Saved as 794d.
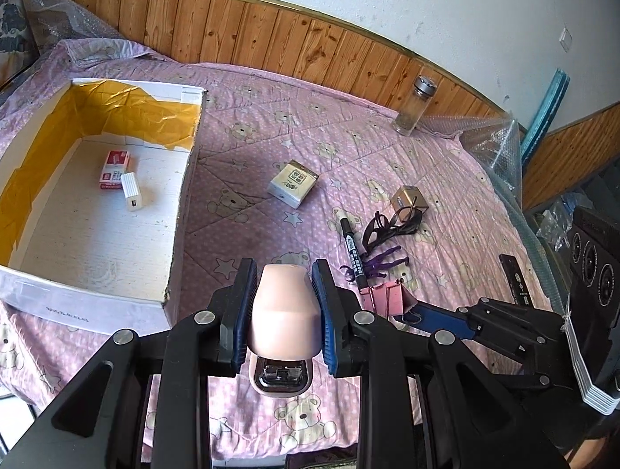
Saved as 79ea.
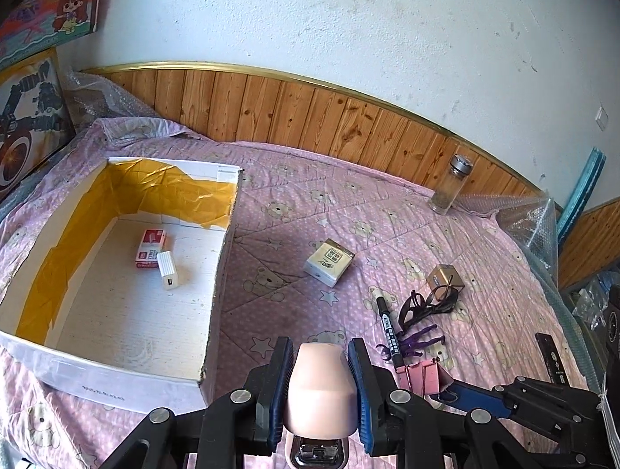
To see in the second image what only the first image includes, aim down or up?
down
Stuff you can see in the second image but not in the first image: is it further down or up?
up
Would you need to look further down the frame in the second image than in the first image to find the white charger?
yes
